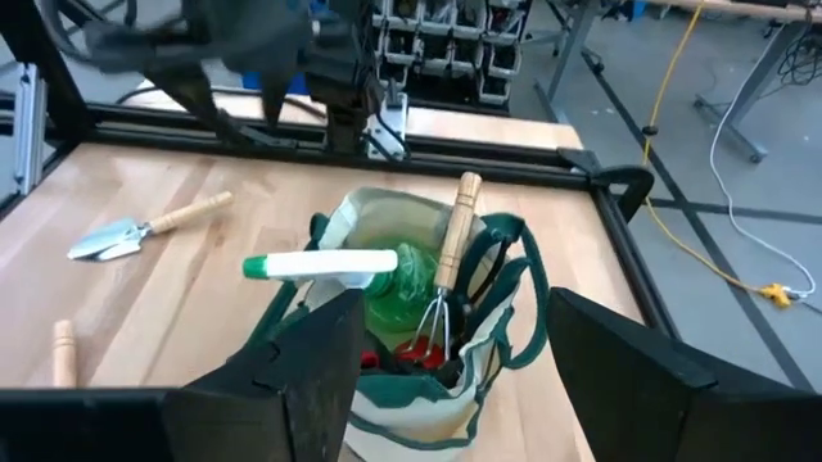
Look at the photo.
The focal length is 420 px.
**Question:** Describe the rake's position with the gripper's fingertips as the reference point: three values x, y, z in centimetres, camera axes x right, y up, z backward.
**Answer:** (1.7, -1.6, -21.1)

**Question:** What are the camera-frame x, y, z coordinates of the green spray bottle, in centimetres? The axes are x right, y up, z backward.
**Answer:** (-4.6, -2.1, -25.3)

